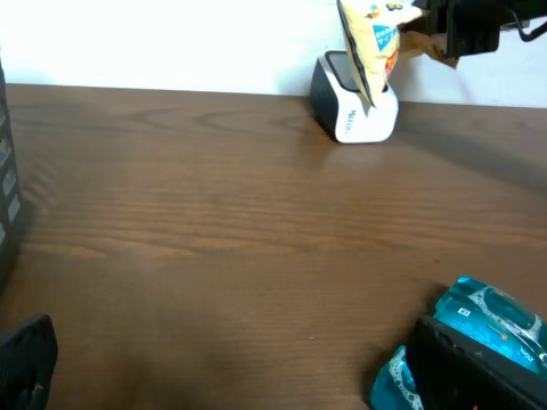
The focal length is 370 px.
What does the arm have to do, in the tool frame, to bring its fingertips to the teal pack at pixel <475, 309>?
In the gripper's frame, the offset from the fingertips to the teal pack at pixel <475, 309> is 5.6 inches to the right, 2.9 inches down and 3.6 inches forward.
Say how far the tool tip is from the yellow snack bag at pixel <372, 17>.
The gap from the gripper tips to the yellow snack bag at pixel <372, 17> is around 15.4 inches.
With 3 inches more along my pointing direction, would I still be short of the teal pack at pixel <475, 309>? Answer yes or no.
yes
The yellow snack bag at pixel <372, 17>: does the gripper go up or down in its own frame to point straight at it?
In gripper coordinates, pointing straight at the yellow snack bag at pixel <372, 17> requires the gripper to move up.
